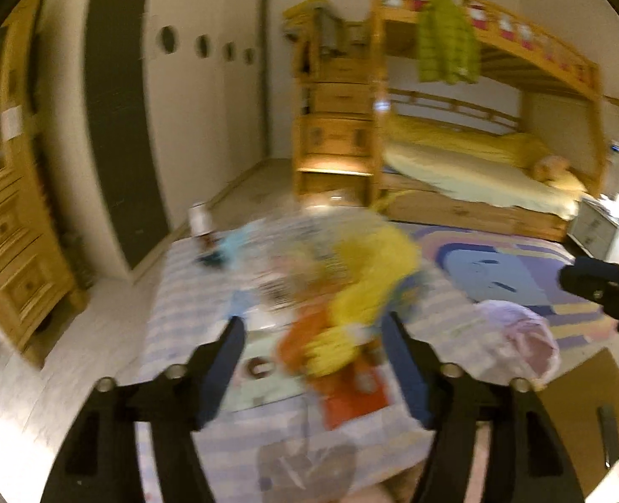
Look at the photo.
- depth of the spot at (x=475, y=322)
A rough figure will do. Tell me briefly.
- It's 11 inches away.
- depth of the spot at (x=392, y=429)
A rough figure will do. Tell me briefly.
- It's 7 inches away.
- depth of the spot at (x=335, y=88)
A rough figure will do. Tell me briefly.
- It's 67 inches away.
